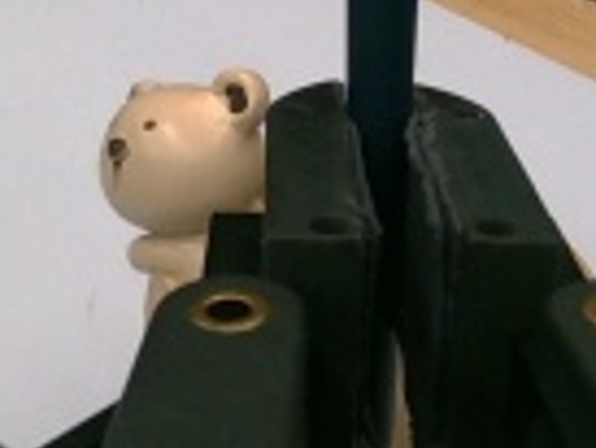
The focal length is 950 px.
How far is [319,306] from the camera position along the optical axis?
77 mm

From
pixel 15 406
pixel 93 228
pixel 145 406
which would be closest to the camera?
pixel 145 406

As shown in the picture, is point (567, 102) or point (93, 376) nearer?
point (93, 376)

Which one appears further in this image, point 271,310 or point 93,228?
point 93,228

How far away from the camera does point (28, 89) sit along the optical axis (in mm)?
345

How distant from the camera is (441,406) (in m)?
0.08

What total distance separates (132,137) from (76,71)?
0.23 meters

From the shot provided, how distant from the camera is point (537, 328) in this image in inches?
2.80

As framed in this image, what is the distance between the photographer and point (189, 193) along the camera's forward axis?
144mm

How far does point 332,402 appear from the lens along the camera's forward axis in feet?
0.25

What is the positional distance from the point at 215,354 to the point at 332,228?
0.02 m

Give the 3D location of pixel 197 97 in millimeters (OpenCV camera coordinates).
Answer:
(-16, -20, 146)

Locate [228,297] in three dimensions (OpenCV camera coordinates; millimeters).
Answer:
(-5, 5, 72)

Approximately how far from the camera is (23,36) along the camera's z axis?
1.237ft

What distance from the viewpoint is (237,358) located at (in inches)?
2.56

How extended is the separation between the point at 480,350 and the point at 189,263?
79 millimetres

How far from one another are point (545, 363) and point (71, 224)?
234 millimetres

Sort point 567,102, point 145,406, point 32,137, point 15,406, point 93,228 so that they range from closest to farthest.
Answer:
point 145,406 < point 15,406 < point 93,228 < point 32,137 < point 567,102

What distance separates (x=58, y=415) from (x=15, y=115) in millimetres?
138

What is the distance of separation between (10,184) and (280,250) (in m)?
0.24

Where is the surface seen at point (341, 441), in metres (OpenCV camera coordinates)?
(0.004, 0.017, 0.078)

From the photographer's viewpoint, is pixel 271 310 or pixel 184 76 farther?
pixel 184 76

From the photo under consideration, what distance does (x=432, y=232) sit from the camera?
0.08 metres
